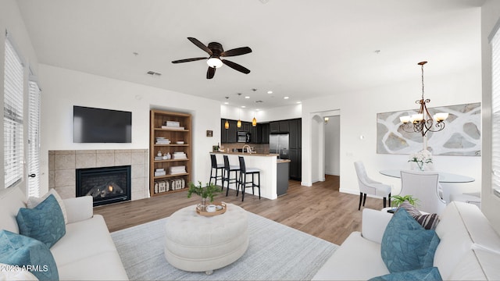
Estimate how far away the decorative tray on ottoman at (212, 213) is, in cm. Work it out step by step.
Edge pixels: (195, 212), (227, 208)
Actual span ≈ 37.6 cm
Span in pixels = √((227 - 195)² + (212 - 208)²) = 32 px
Focal length ≈ 200 px
Distance from the camera = focal length × actual span / span in pixels = 200 × 37.6 / 32 = 235.0 cm
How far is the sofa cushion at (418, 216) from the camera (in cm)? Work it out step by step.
Edge pixels: (398, 207), (437, 224)
Actual span ≈ 27.7 cm
Span in pixels = √((437 - 398)² + (224 - 207)²) = 43 px
Distance from the camera = focal length × actual span / span in pixels = 200 × 27.7 / 43 = 128.8 cm
